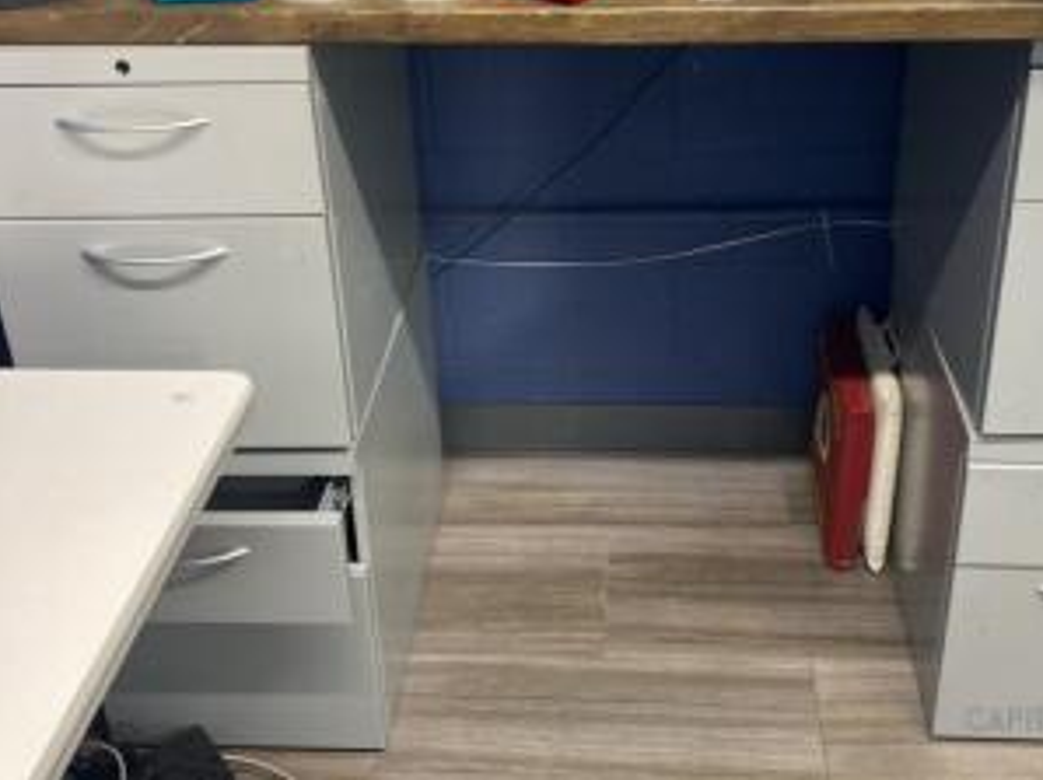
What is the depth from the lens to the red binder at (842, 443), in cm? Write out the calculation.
Edge pixels: (851, 314), (832, 568)
True span across the line of sight ≈ 37.9 cm
Span in the image = √((851 - 832)² + (568 - 314)²) = 255 px
Focal length ≈ 1260 px
Depth = focal length · true span / span in the image = 1260 · 37.9 / 255 = 187.3 cm
